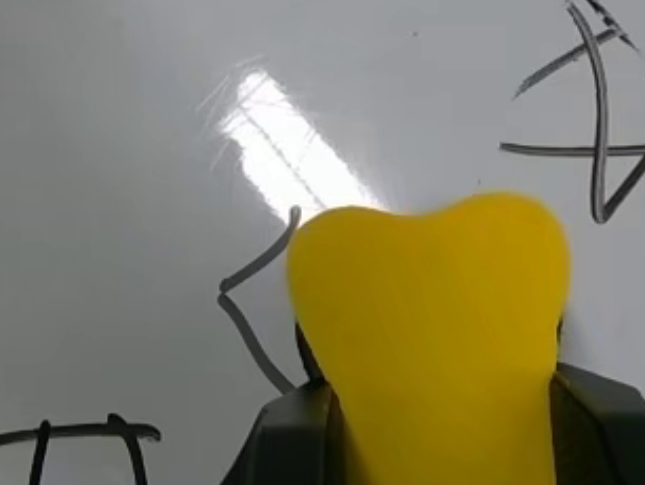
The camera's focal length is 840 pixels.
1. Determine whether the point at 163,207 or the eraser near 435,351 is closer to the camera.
the eraser near 435,351
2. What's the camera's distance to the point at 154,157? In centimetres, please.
about 14.2 centimetres
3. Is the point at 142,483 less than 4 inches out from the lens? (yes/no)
no
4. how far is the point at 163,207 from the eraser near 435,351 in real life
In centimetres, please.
about 6.1 centimetres
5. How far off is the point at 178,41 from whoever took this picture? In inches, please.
about 5.9 inches
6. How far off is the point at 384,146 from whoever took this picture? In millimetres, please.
about 138 millimetres
